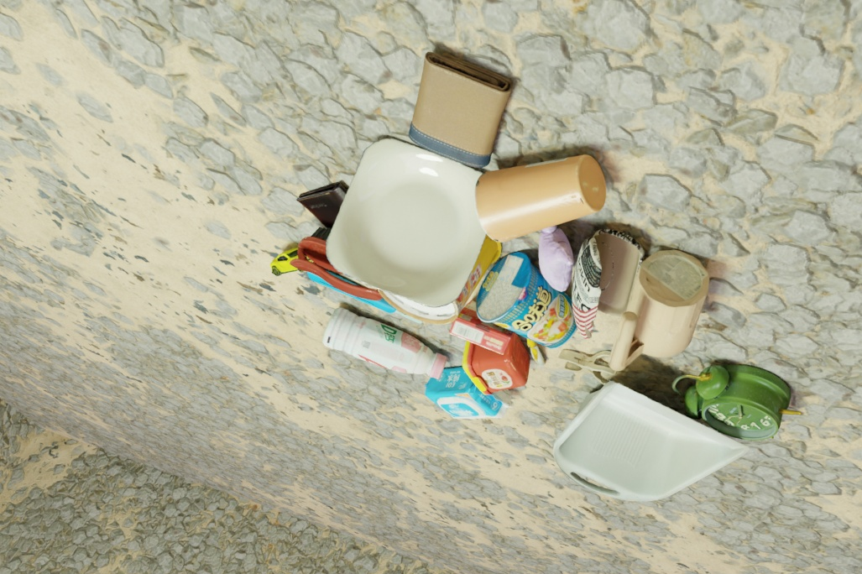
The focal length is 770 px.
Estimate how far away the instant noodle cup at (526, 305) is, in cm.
97.4
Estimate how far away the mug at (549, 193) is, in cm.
80.1
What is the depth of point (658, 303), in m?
0.83
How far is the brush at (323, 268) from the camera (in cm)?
101.8
